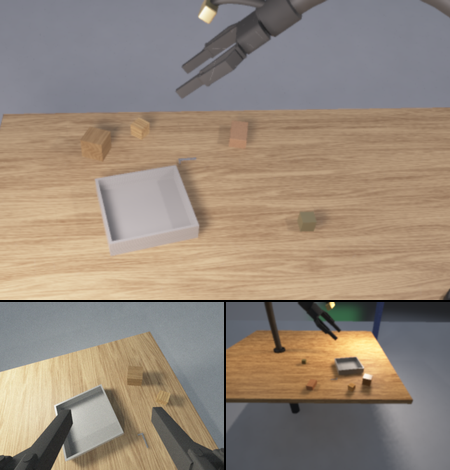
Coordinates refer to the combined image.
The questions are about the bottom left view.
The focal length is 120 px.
the tray near (89, 422) distance from viewpoint (cm) = 36
the spot at (109, 334) vs the cube near (162, 397) farther = spot at (109, 334)
camera proximity the spot at (76, 303) vs the hex key near (144, 439) = hex key near (144, 439)
the spot at (175, 446) camera range (cm) = 8
line length the cube near (162, 397) to the spot at (17, 394) (cm) = 51
the tray near (89, 422) ↔ the spot at (175, 446) distance (cm) = 31
depth at the spot at (71, 391) (cm) = 42
